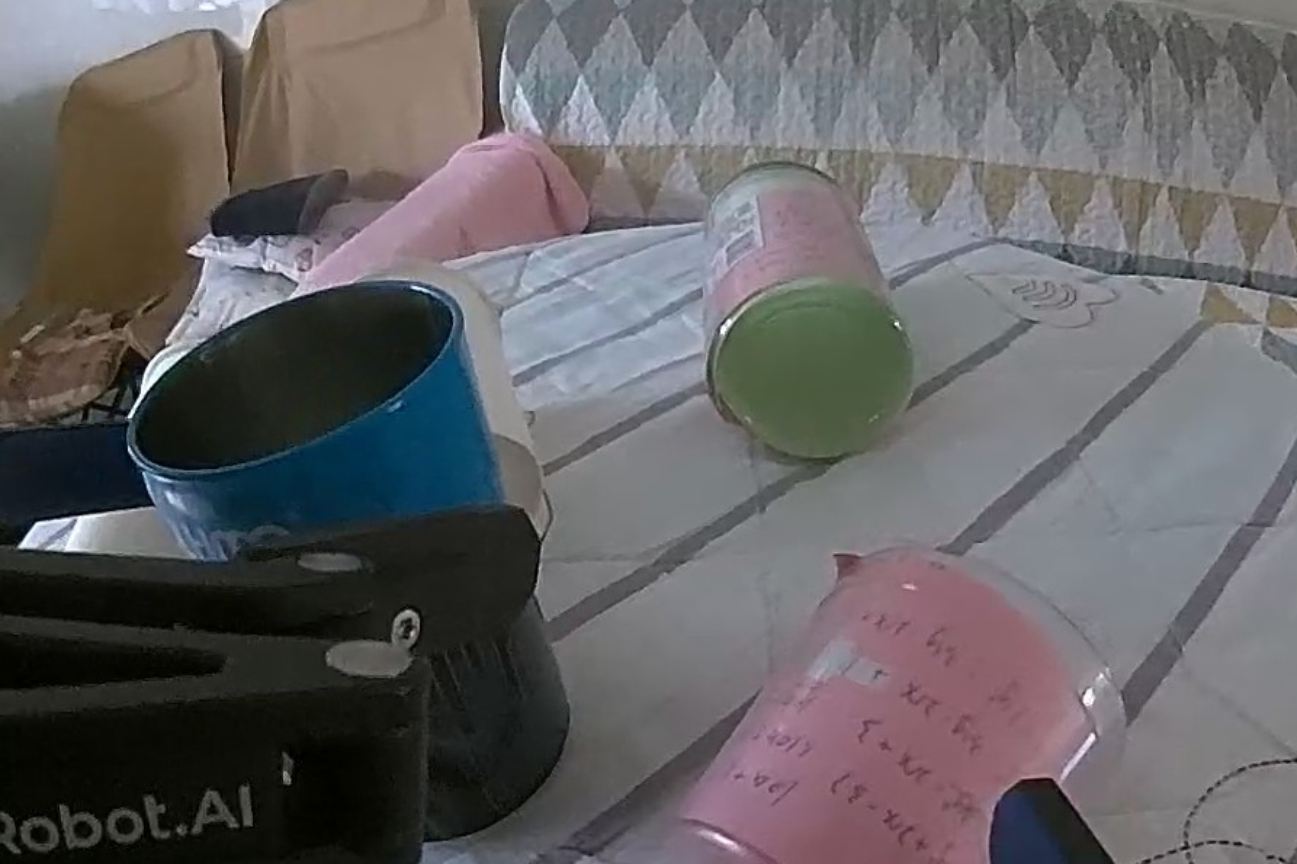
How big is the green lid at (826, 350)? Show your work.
Real span ≈ 5.9 cm
Edge pixels: (754, 435), (876, 292)
Span in pixels = √((876 - 754)² + (435 - 292)²) = 188 px
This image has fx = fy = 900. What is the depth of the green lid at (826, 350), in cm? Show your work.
Distance = focal length · real span / span in pixels = 900 · 5.9 / 188 = 28.2 cm
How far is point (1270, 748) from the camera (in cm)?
18.3
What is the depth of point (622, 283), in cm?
40.8
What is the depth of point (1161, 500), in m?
0.257
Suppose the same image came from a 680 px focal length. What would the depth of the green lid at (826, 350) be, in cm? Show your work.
Distance = focal length · real span / span in pixels = 680 · 5.9 / 188 = 21.3 cm
